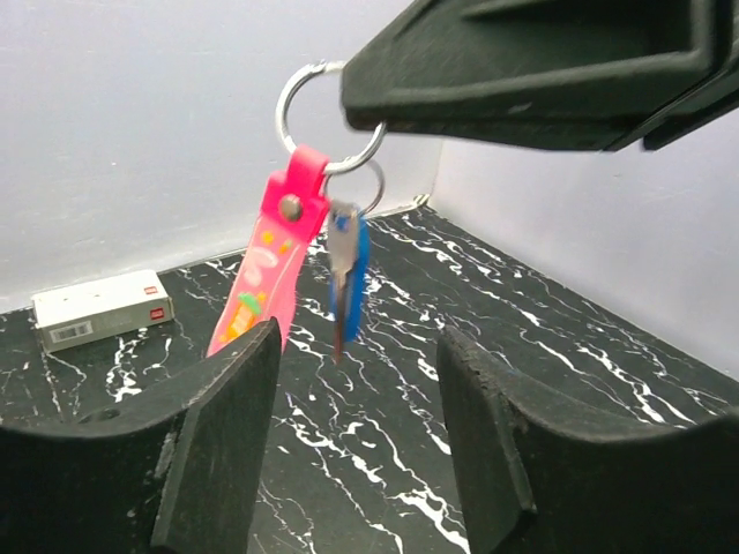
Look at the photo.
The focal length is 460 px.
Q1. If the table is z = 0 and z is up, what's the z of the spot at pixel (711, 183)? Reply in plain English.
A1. Measured up from the table, the spot at pixel (711, 183) is at 17.8 centimeters.

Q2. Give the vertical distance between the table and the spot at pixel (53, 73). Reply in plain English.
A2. Relative to the table, the height of the spot at pixel (53, 73) is 21.4 centimeters.

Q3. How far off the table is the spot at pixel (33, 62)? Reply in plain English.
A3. Measured up from the table, the spot at pixel (33, 62) is at 22.4 centimeters.

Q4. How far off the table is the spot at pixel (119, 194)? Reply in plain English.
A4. Relative to the table, the height of the spot at pixel (119, 194) is 8.9 centimeters.

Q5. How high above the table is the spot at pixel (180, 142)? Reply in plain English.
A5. The spot at pixel (180, 142) is 14.0 centimeters above the table.

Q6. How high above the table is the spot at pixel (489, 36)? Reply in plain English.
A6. Measured up from the table, the spot at pixel (489, 36) is at 30.7 centimeters.

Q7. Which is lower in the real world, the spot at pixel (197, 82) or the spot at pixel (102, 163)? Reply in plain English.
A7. The one that's lower is the spot at pixel (102, 163).

